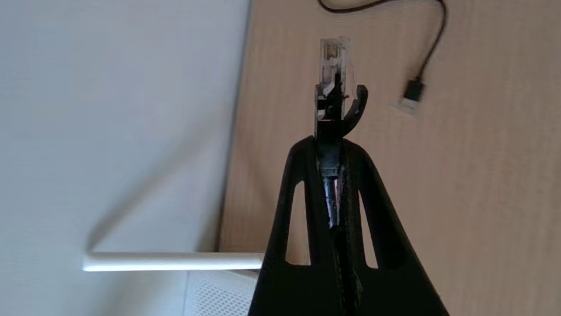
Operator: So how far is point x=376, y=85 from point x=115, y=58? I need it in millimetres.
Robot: 212 mm.
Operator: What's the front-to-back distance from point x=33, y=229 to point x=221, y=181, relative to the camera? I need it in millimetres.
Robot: 154 mm.
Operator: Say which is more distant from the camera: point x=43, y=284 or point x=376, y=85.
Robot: Point x=376, y=85.
